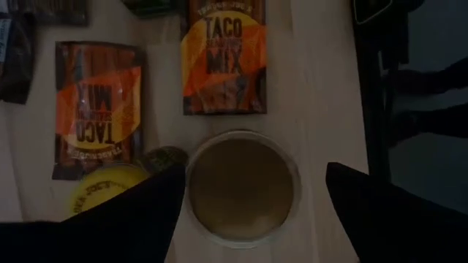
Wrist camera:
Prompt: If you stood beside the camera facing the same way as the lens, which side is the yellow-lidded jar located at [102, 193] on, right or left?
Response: left

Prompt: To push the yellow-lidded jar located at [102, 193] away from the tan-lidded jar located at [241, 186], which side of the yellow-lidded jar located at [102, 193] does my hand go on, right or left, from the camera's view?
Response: right

